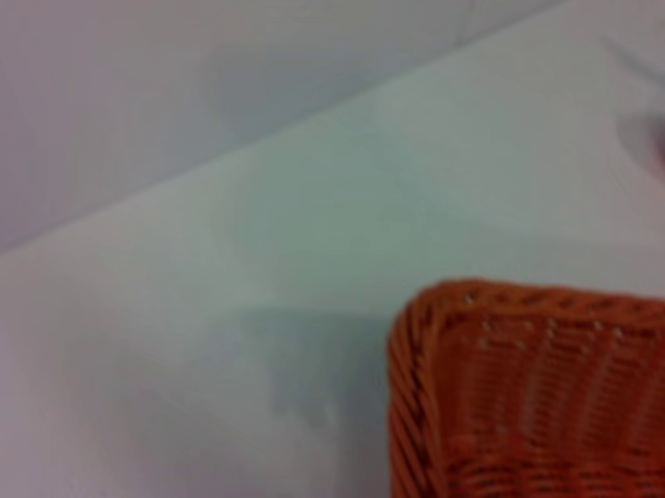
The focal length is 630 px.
### What distance separates point (234,101) from the camera?
36.5 centimeters

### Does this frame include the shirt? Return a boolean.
False

